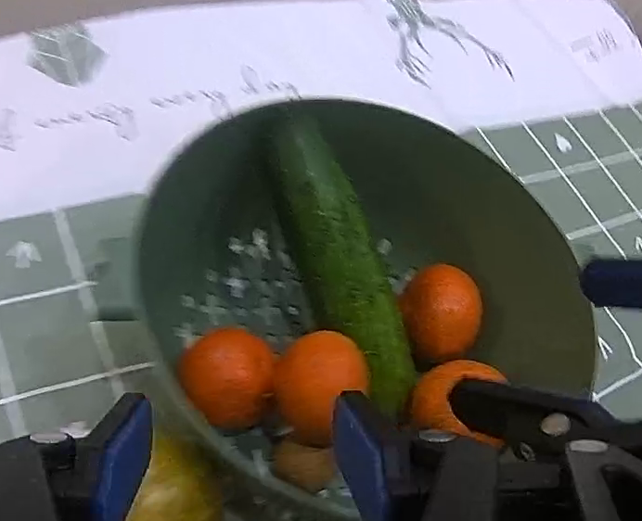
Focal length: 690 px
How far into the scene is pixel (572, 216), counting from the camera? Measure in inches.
18
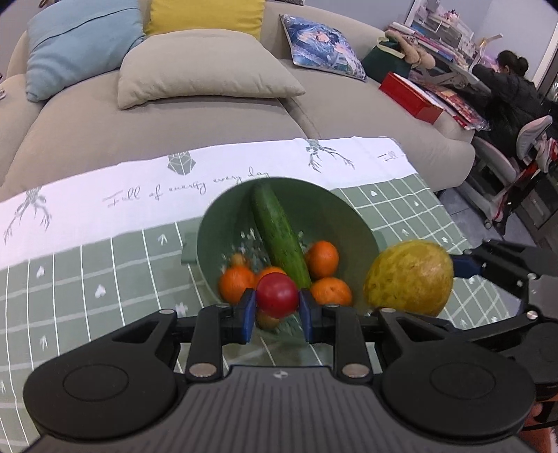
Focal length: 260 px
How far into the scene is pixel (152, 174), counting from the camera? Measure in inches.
15
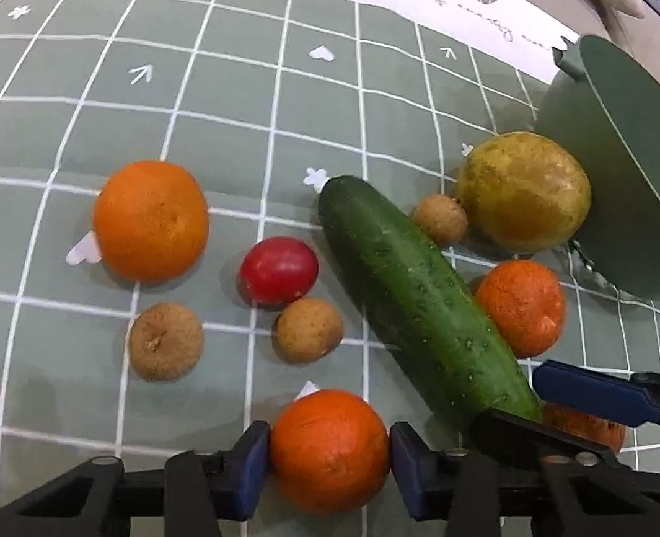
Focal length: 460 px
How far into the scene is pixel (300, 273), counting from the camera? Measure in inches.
7
